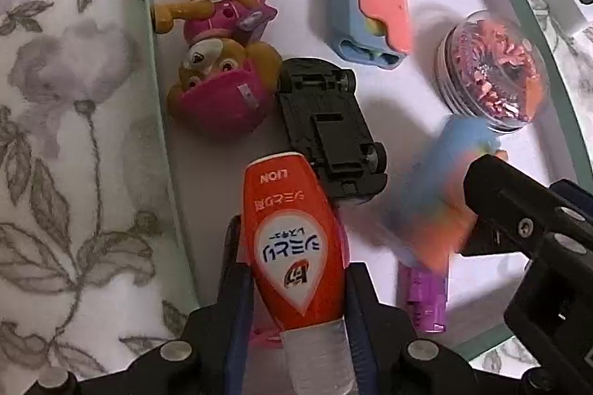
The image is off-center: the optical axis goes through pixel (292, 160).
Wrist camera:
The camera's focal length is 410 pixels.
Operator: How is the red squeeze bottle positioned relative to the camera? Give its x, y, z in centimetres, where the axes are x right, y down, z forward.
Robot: [-0.1, 1.5, 11.2]
